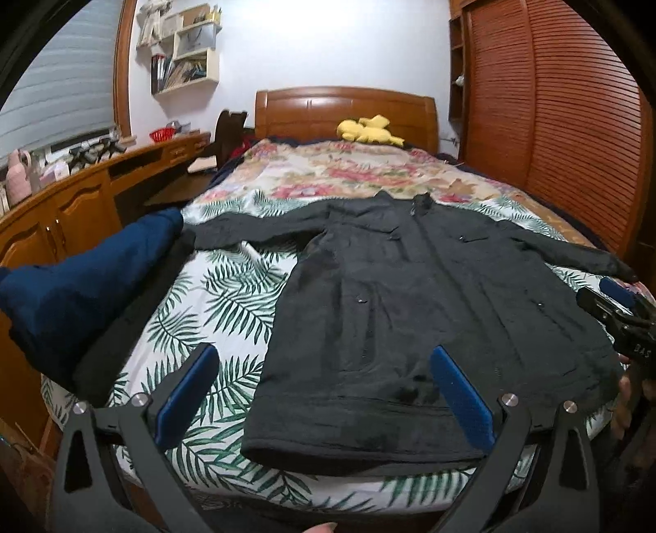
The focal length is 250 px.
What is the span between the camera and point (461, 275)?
0.370 metres

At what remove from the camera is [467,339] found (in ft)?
0.751

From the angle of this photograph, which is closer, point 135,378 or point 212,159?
point 135,378

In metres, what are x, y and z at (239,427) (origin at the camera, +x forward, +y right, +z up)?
(0.176, -0.073, -0.130)

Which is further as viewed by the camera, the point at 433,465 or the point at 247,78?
the point at 247,78

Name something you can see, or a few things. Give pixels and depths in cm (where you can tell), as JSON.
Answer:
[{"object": "yellow plush", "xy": [369, 131], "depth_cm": 156.8}, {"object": "bed", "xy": [213, 295], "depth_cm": 32.6}, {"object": "dark blue garment", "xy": [82, 279]}, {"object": "large black jacket", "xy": [410, 308], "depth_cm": 28.5}, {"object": "wooden desk", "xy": [82, 192]}, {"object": "floral quilt", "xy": [336, 168], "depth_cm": 116.1}]

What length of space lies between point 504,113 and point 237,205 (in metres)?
1.500

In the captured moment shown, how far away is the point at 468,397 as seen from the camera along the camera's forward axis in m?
0.072

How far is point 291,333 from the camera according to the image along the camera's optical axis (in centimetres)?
22.3

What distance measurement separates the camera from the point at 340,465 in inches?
5.48

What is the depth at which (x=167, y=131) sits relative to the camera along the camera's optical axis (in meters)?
1.375

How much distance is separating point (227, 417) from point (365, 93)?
6.936 ft

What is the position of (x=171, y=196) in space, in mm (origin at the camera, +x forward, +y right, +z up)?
(1153, -846, 423)

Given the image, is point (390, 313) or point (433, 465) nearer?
point (433, 465)

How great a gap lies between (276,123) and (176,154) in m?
0.782

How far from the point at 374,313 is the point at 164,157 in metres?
1.582

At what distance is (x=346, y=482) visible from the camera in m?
0.145

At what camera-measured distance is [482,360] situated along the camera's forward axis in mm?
211
